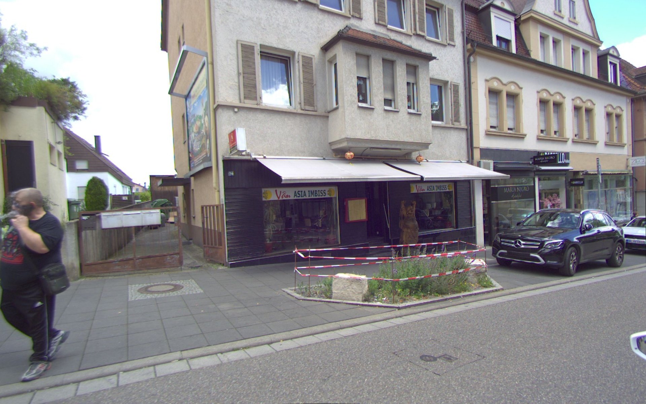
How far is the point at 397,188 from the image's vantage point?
11.4 metres

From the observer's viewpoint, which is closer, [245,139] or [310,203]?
[245,139]

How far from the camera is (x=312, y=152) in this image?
9.67m

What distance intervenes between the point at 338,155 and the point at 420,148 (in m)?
3.67

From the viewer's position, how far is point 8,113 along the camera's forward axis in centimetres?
1350

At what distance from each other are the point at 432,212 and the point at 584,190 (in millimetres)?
12760

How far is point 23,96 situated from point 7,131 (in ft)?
5.04

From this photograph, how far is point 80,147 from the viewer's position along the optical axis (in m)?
33.8

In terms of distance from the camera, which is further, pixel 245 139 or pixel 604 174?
pixel 604 174

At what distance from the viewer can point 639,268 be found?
923 cm

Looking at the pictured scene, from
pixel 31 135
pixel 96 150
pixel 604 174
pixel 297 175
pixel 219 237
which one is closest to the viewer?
pixel 297 175

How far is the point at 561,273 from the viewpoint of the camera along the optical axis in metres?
8.35

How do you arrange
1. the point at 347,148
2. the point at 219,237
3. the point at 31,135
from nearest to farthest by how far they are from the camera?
the point at 219,237 < the point at 347,148 < the point at 31,135

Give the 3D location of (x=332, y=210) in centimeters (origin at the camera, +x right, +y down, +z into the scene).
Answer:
(21, 19, 1031)

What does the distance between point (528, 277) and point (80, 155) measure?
4018 centimetres

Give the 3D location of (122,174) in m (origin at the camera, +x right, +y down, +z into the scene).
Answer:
(-24.20, -3.44, 39.42)

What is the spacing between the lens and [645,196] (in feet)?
77.7

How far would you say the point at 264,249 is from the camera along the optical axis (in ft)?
29.8

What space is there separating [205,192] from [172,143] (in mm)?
7973

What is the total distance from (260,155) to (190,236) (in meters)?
7.37

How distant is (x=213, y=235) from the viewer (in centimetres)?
905

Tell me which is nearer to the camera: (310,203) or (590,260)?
(590,260)

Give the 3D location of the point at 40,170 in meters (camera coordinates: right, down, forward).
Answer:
(-12.04, -1.37, 14.01)
